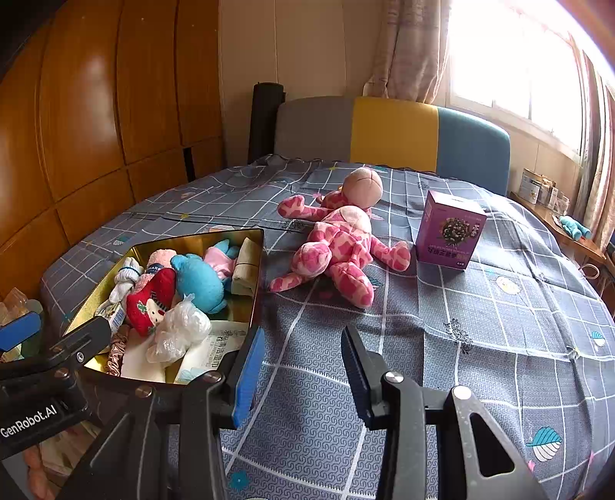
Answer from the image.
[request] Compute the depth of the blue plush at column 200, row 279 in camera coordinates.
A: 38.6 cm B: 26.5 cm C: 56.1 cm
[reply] B: 26.5 cm
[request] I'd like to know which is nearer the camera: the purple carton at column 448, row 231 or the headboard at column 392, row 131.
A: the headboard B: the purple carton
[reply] B: the purple carton
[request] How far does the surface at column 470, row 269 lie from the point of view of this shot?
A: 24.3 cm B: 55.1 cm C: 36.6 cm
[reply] C: 36.6 cm
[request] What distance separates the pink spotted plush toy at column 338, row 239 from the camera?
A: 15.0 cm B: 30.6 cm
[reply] B: 30.6 cm
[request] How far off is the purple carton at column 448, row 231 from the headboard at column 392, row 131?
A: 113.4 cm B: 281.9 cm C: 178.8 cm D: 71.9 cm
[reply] D: 71.9 cm
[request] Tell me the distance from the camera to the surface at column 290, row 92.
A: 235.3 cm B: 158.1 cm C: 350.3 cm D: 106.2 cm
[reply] D: 106.2 cm
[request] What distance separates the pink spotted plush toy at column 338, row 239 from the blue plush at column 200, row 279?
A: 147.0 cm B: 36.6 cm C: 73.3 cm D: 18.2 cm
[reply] D: 18.2 cm
